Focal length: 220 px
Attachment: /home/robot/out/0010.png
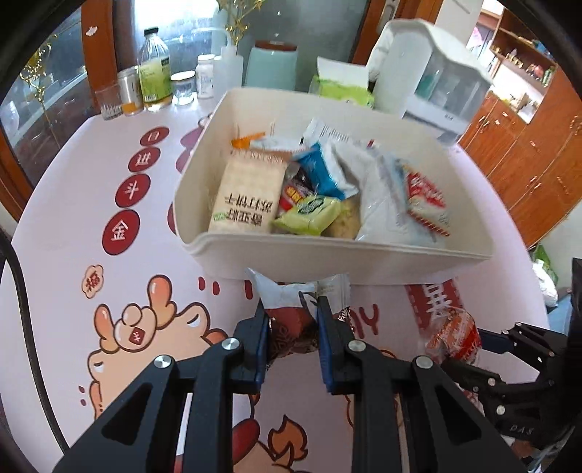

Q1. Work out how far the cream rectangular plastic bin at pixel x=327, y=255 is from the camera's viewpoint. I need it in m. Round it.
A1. 0.15 m.

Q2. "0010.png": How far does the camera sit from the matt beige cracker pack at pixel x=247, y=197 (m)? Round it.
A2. 0.20 m.

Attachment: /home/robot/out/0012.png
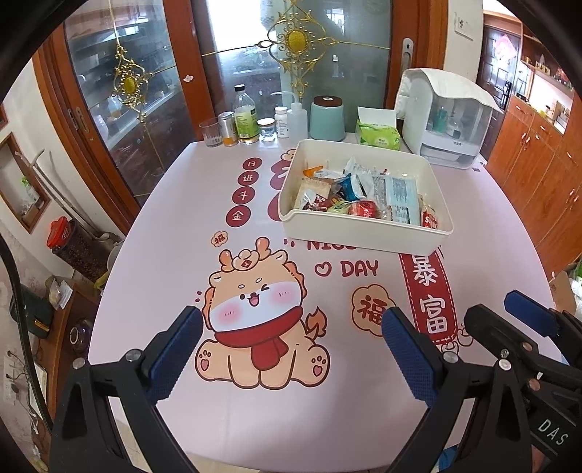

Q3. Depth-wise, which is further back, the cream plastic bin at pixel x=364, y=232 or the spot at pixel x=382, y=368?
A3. The cream plastic bin at pixel x=364, y=232.

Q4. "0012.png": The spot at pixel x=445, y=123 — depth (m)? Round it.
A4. 0.45 m.

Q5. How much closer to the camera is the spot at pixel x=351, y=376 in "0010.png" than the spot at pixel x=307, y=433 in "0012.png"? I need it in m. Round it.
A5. 0.16 m.

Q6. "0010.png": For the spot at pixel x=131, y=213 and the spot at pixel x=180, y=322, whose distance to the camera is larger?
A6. The spot at pixel x=131, y=213.

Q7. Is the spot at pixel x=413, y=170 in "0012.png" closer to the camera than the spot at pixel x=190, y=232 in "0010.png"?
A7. No.

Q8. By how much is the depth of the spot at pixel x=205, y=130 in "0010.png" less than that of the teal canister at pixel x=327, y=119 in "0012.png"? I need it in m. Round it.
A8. 0.39 m.

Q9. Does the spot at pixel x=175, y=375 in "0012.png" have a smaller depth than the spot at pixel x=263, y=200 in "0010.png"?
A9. Yes.

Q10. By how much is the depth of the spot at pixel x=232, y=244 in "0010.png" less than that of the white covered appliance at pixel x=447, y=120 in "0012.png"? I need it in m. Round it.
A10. 0.31 m.

